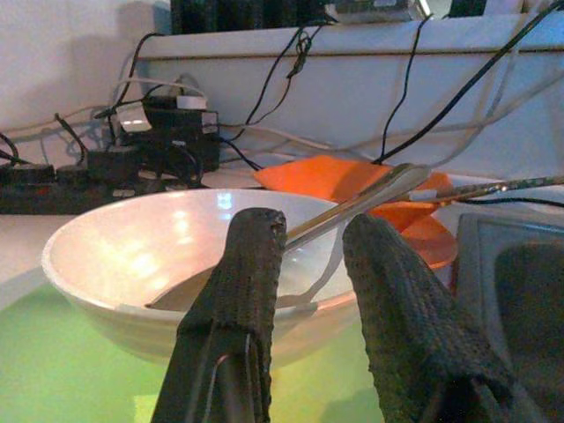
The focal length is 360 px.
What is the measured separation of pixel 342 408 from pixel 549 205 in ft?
1.474

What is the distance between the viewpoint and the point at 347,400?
0.532ft

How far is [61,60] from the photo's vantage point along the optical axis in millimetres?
608

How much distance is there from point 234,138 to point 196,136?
0.079 m

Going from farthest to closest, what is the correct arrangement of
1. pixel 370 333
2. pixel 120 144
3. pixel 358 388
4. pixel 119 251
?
pixel 120 144, pixel 119 251, pixel 358 388, pixel 370 333

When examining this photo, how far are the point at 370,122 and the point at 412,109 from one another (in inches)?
2.47

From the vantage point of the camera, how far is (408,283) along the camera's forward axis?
0.067 meters

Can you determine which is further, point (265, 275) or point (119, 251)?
point (119, 251)

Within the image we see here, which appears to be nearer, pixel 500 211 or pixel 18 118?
pixel 500 211

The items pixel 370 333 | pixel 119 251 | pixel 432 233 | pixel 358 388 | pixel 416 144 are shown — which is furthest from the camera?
pixel 416 144

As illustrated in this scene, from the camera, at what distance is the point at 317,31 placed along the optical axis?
1.714 ft

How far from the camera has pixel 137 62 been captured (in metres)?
0.715

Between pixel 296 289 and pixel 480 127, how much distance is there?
394 millimetres

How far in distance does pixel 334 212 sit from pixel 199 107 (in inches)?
18.53

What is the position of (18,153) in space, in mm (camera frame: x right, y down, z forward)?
(-405, -89, 534)

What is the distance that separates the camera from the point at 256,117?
24.78 inches

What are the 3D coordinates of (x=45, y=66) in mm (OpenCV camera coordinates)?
(-401, -245, 589)

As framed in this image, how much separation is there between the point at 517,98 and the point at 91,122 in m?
0.692

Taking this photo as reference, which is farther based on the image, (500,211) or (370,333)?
(500,211)

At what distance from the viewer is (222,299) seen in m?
0.066

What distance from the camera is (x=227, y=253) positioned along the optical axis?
3.31 inches

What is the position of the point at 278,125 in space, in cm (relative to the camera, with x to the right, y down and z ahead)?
(-1.1, -15.0, 61.2)

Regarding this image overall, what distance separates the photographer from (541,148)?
0.443 metres
